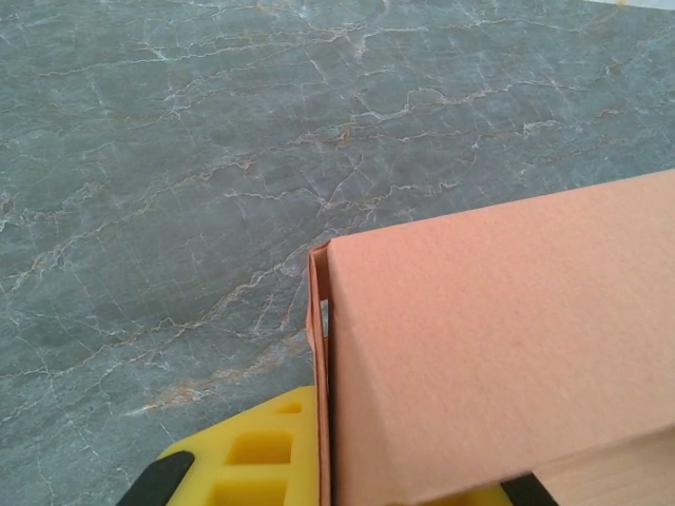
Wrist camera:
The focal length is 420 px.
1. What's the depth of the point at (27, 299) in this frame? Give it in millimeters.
Approximately 193 mm.
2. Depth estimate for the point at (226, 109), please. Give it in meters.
Maybe 0.258 m.
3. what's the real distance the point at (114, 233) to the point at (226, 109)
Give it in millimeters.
Somewhere around 103 mm.
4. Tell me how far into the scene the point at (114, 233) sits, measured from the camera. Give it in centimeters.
The point at (114, 233) sits about 21.4 cm away.
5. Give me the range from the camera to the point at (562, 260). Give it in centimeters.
About 6.6 cm.
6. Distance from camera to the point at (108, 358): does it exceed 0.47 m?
No.
